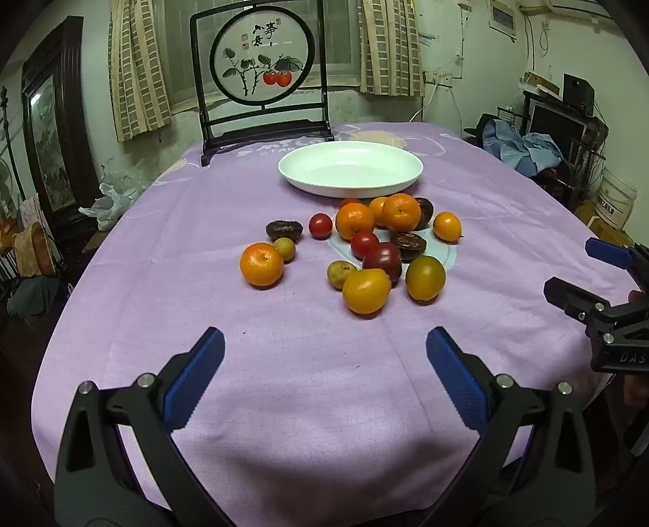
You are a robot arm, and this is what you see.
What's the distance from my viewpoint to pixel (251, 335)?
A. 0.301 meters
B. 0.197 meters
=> B.
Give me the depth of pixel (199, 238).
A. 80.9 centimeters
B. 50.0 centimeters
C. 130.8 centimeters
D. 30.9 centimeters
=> D.
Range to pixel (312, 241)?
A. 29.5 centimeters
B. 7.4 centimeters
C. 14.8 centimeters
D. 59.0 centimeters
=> A.
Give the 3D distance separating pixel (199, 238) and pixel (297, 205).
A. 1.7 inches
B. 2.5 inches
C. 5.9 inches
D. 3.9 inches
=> C.
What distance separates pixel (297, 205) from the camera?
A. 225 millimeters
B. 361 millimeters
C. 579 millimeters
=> B.
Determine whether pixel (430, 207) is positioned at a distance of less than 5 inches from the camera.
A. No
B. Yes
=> A.
